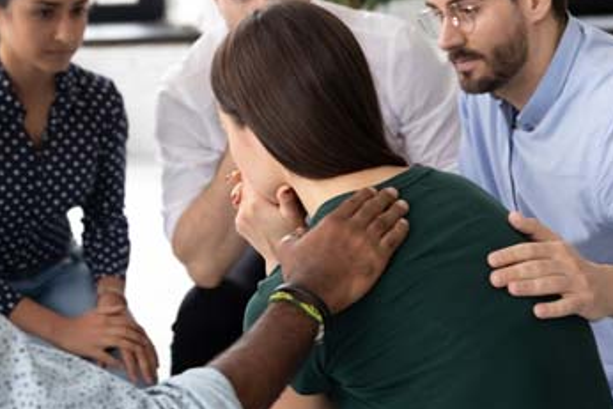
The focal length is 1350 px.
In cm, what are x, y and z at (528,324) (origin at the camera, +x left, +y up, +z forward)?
(-25, -14, 154)

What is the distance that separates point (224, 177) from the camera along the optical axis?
278 cm

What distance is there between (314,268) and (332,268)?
0.02 m

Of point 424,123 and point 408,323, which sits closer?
point 408,323

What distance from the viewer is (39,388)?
1.22 meters

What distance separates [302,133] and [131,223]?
3965 mm

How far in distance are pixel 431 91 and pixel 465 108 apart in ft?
0.80

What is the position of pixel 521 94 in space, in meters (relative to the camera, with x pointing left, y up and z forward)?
(-0.37, 0.19, 2.37)

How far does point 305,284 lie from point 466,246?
0.66 feet

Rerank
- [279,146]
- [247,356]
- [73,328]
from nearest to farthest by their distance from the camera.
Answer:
[247,356] < [279,146] < [73,328]

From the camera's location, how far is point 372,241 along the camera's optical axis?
152cm

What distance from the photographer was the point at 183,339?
2794mm

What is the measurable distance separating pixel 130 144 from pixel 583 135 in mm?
4713

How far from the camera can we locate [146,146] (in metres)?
6.75

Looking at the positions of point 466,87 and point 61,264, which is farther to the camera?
point 61,264

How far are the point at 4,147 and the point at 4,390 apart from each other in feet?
5.24

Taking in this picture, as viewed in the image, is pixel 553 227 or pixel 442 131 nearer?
pixel 553 227

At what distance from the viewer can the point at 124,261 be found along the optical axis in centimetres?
297

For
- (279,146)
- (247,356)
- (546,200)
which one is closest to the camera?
(247,356)

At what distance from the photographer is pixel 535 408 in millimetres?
1503

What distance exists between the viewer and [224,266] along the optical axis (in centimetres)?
277

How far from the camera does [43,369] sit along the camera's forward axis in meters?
1.24

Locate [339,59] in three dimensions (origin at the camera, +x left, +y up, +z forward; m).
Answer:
(-0.04, 0.18, 1.64)
